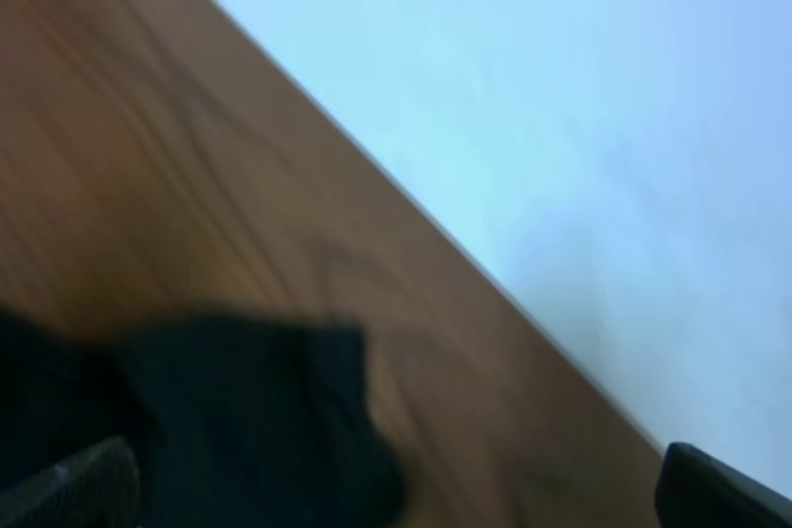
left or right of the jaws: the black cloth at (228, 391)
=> left
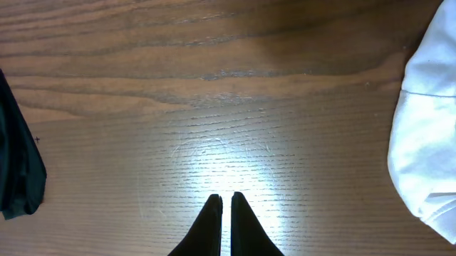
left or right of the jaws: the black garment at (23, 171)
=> left
